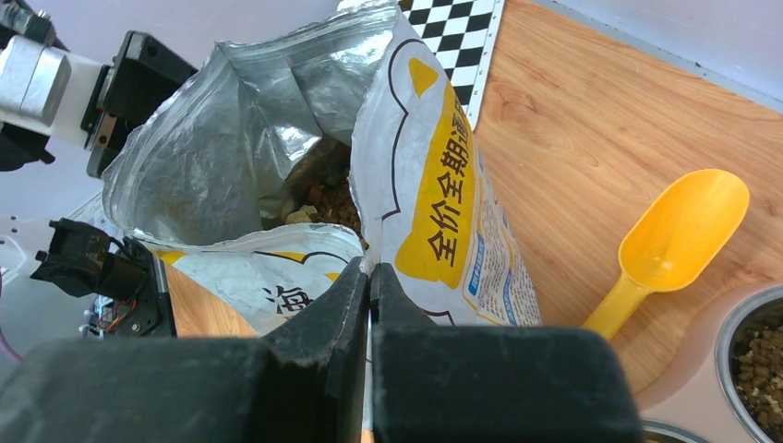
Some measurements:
1. Quick check: fingertips to the yellow scoop, along the approach axis, how far, in inches? Round it. Use a full sentence.
Along where the gripper points, the separation between its tips and the yellow scoop is 5 in.
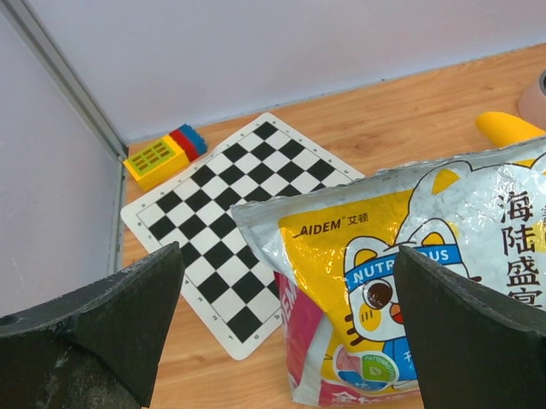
2. Quick check: fingertips to the bag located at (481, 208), along the approach axis, how far, in inches? Round it. Use a full sentence.
Along where the gripper points, the separation between its tips and the bag is 4 in.
